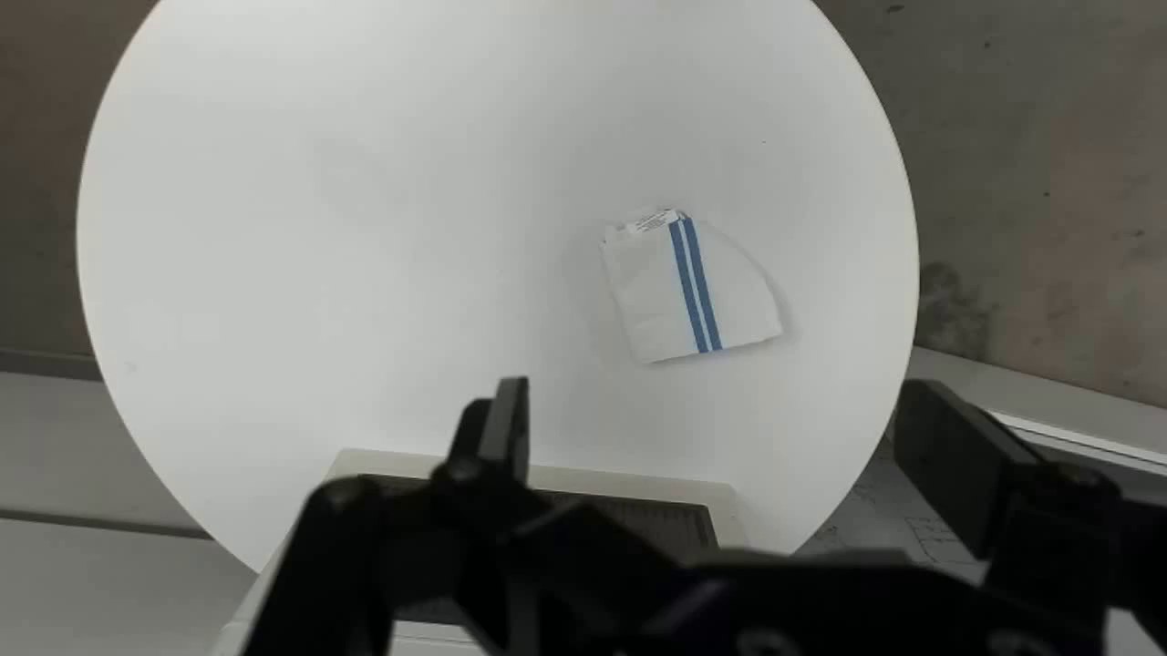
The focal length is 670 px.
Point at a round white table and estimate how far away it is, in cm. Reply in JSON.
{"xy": [319, 228], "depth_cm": 69.2}
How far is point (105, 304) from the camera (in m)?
0.73
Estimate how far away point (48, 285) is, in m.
1.57
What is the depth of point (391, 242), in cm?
69.4
